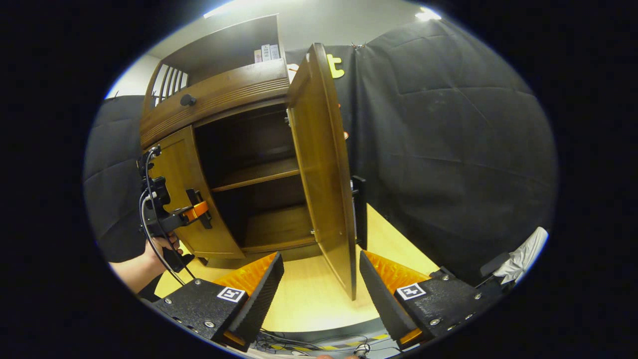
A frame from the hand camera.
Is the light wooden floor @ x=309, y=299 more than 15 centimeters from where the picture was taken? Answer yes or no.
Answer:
yes
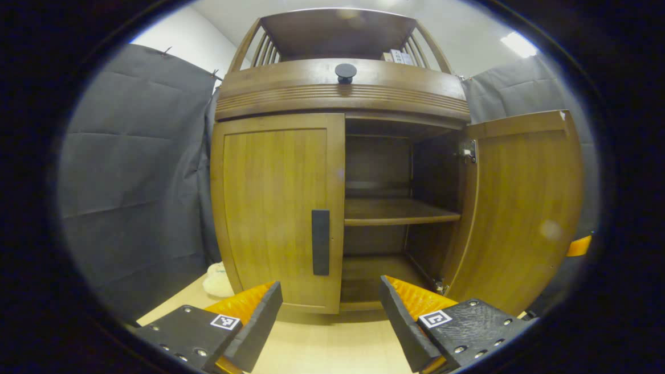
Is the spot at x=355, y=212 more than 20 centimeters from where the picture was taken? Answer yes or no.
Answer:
yes
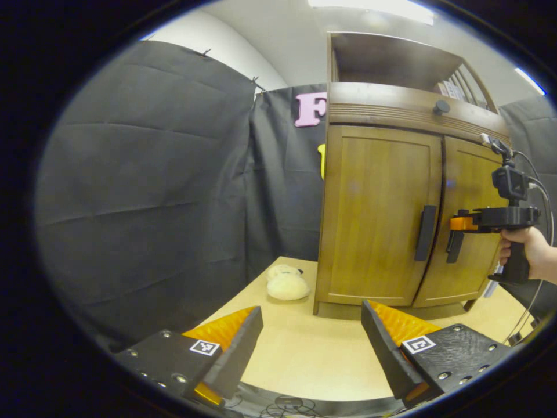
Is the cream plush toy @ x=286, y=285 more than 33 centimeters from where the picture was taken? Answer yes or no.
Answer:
yes
